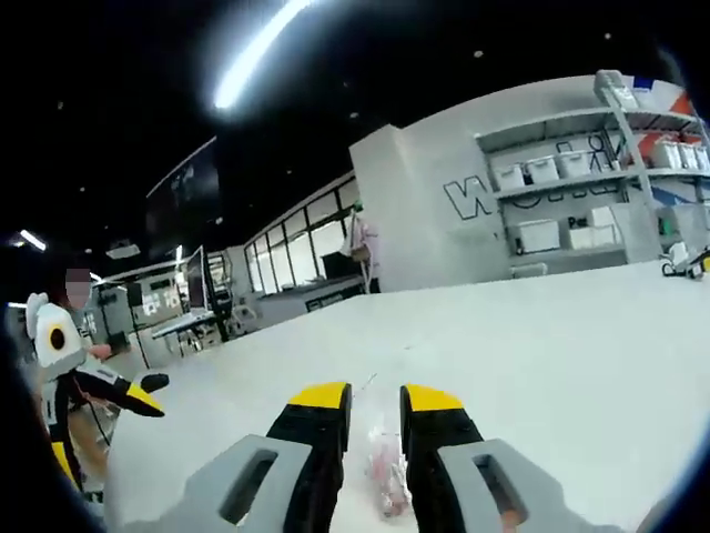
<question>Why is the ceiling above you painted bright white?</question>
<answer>The ceiling isn't bright white; it is dark, with bright lights on it.</answer>
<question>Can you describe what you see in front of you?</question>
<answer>I see my gripper's jaws over a white surface in a large room with a dark ceiling, with a person on one side and storage shelves against a white wall.</answer>
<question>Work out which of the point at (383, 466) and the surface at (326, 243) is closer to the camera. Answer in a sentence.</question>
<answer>Between the point at (383, 466) and the surface at (326, 243), the one more in the foreground is the point at (383, 466).</answer>
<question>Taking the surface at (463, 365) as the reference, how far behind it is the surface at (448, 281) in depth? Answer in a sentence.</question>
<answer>The surface at (448, 281) sits deeper in the scene than the surface at (463, 365), by 224 centimeters.</answer>
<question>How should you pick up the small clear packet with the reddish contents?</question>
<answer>I should close my jaws on it gently, because it looks thin and soft and squeezing too hard could damage it.</answer>
